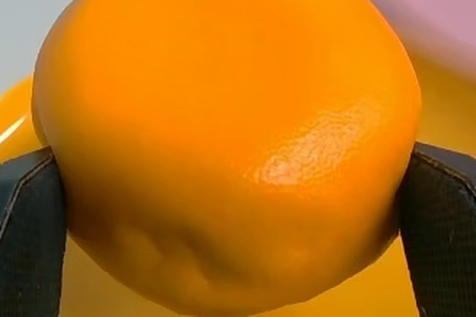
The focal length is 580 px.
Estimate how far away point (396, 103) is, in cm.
8.8
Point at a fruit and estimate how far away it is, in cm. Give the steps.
Pixel: (227, 95)
Endpoints: (64, 179), (411, 64)
Size in pixels = √((411 − 64)² + (179 − 64)²) = 366 px
True size ≈ 5.9 cm
Depth = focal length × true size ÷ size in pixels = 580 × 5.9 ÷ 366 = 9.3 cm
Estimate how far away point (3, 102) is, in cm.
21.2
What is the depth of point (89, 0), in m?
0.10
